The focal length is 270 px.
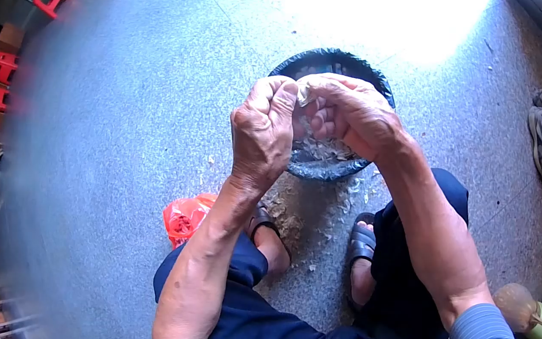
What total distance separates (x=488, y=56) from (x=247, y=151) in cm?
93.3

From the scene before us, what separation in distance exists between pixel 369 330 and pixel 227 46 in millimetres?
993

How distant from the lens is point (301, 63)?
1.736ft

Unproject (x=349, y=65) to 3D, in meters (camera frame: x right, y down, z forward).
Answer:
(0.160, -0.225, 0.515)

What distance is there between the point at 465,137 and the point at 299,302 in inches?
28.24

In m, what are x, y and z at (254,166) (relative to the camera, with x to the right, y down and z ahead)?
(-0.017, -0.003, 0.263)

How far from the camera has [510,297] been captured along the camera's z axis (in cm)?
41.4

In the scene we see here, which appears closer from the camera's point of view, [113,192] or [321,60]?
[321,60]

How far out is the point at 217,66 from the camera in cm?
92.7

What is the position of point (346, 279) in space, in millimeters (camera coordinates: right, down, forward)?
(207, 307, 673)

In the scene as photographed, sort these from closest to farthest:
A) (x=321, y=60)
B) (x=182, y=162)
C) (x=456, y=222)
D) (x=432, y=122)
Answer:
(x=456, y=222) < (x=321, y=60) < (x=432, y=122) < (x=182, y=162)

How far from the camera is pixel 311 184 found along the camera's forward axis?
2.477 ft

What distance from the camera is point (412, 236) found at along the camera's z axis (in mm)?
283

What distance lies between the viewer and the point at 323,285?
0.705m

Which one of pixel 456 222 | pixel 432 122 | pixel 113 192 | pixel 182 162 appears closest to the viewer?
pixel 456 222

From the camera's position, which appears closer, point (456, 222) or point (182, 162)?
point (456, 222)

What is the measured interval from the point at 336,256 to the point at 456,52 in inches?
31.08

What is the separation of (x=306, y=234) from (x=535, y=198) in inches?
30.50

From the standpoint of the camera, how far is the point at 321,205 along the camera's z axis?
74.1cm

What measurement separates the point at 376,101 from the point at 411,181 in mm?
98

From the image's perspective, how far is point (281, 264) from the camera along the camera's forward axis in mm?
682

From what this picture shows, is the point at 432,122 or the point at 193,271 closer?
the point at 193,271

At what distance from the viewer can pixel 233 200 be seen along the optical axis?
0.269 m
